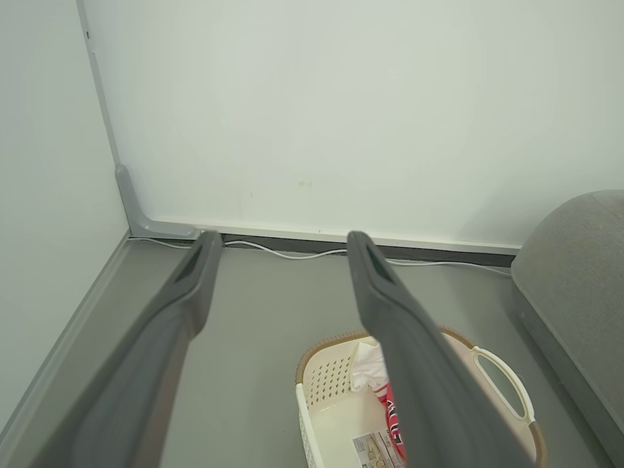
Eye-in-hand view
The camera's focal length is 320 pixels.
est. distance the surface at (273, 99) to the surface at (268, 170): 14.3 cm
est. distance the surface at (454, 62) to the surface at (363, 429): 61.2 cm
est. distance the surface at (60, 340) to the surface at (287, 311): 39.1 cm
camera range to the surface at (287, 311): 63.5 cm
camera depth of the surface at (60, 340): 44.3 cm
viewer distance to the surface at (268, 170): 65.0 cm
